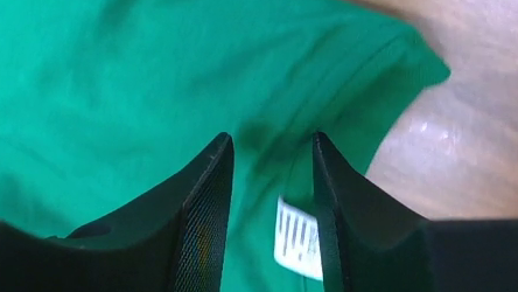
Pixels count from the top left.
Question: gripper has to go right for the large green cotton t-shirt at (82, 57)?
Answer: no

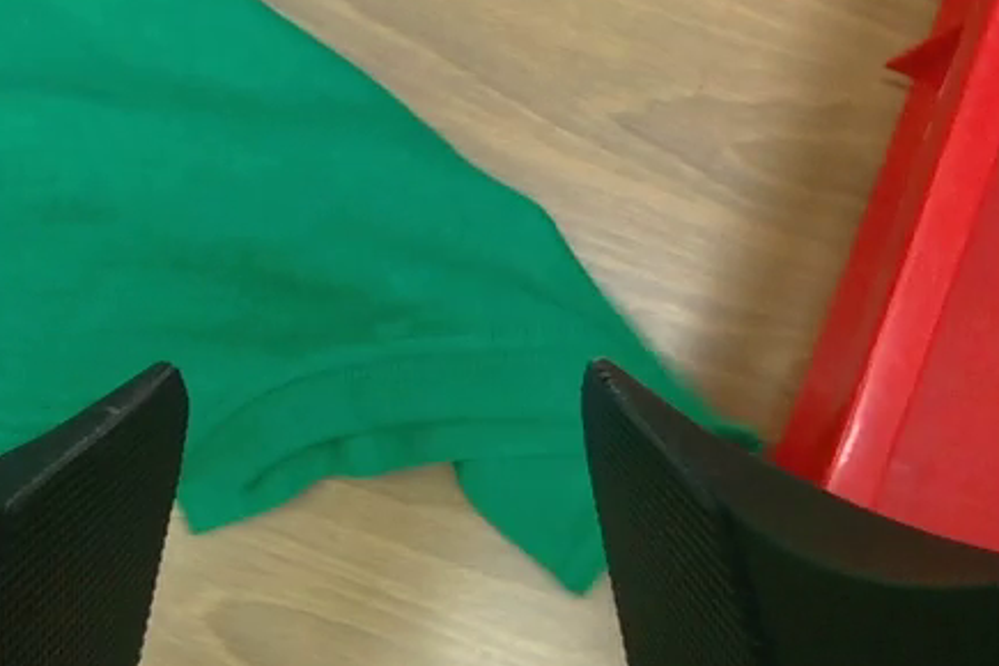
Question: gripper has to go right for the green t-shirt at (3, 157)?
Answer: no

